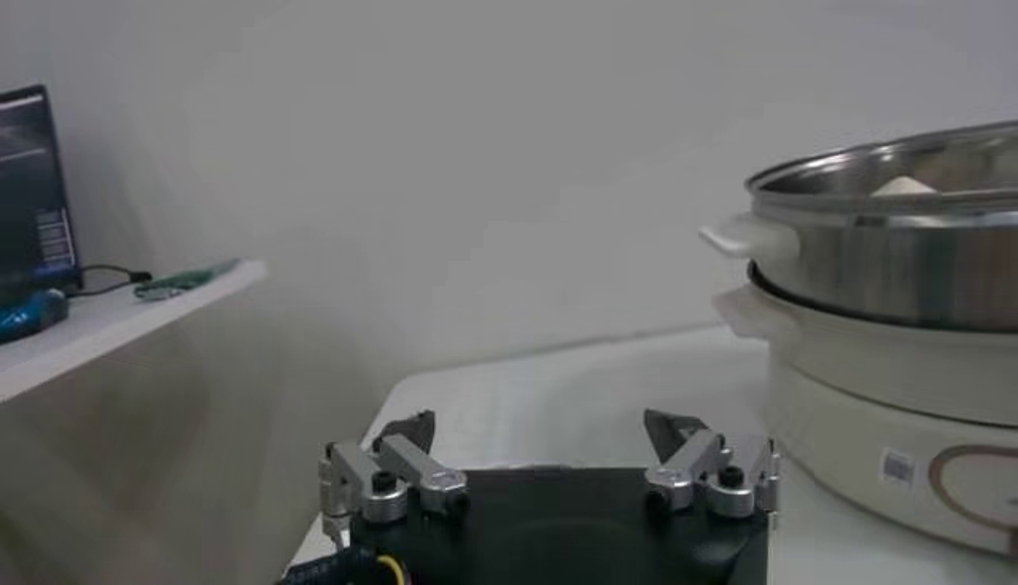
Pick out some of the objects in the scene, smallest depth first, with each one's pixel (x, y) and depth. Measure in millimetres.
stainless steel steamer pot: [920, 231]; 269 mm
white electric cooker: [916, 428]; 304 mm
white food item: [902, 185]; 407 mm
blue object: [45, 309]; 453 mm

